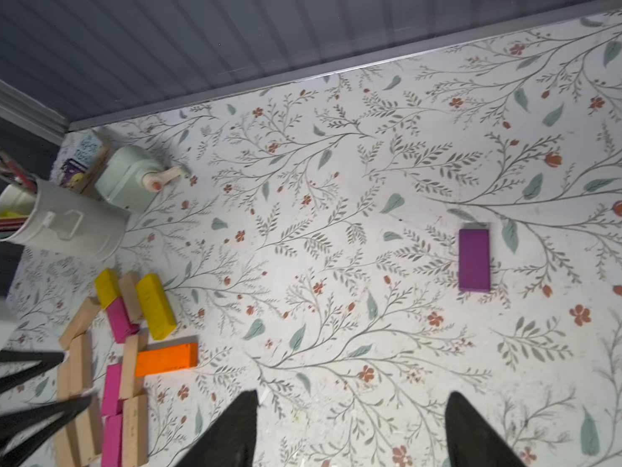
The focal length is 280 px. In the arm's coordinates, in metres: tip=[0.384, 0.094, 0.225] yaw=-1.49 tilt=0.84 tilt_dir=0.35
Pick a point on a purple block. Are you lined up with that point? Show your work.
Purple block: pixel (472, 254)
Spot straight below the gripper: (413, 372)
Gap right in the image ~ 0.068 m
Gap up in the image ~ 0.107 m
Image right, in the arm's axes = (cos(yaw), sin(yaw)) = (cos(-1.49), sin(-1.49)) = (0.081, -0.997)
Image up, in the arm's axes = (-sin(yaw), cos(yaw)) = (0.997, 0.081)
Move = gap right * image right + gap up * image up = 0.068 * (0.081, -0.997) + 0.107 * (0.997, 0.081) = (0.112, -0.059) m
Target = tip + move = (0.384, 0.094) + (0.112, -0.059) = (0.496, 0.035) m
Distance to move = sqrt(0.112**2 + (-0.059)**2) = 0.127 m
Lined up (within 0.02 m)? 0.127 >= 0.02, so no
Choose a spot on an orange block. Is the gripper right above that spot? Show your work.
Orange block: pixel (176, 358)
Spot straight below the gripper: (413, 372)
Gap right in the image ~ -0.299 m
Gap up in the image ~ 0.009 m
Image right, in the arm's axes = (cos(yaw), sin(yaw)) = (cos(-1.49), sin(-1.49)) = (0.081, -0.997)
Image up, in the arm's axes = (-sin(yaw), cos(yaw)) = (0.997, 0.081)
Move = gap right * image right + gap up * image up = -0.299 * (0.081, -0.997) + 0.009 * (0.997, 0.081) = (-0.015, 0.299) m
Target = tip + move = (0.384, 0.094) + (-0.015, 0.299) = (0.369, 0.393) m
Distance to move = sqrt((-0.015)**2 + 0.299**2) = 0.299 m
Lined up (within 0.02 m)? 0.299 >= 0.02, so no
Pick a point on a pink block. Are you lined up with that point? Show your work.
Pink block: pixel (112, 433)
Spot straight below the gripper: (413, 372)
Gap right in the image ~ -0.385 m
Gap up in the image ~ -0.077 m
Image right, in the arm's axes = (cos(yaw), sin(yaw)) = (cos(-1.49), sin(-1.49)) = (0.081, -0.997)
Image up, in the arm's axes = (-sin(yaw), cos(yaw)) = (0.997, 0.081)
Move = gap right * image right + gap up * image up = -0.385 * (0.081, -0.997) + (-0.077) * (0.997, 0.081) = (-0.108, 0.378) m
Target = tip + move = (0.384, 0.094) + (-0.108, 0.378) = (0.276, 0.472) m
Distance to move = sqrt((-0.108)**2 + 0.378**2) = 0.393 m
Lined up (within 0.02 m)? 0.393 >= 0.02, so no
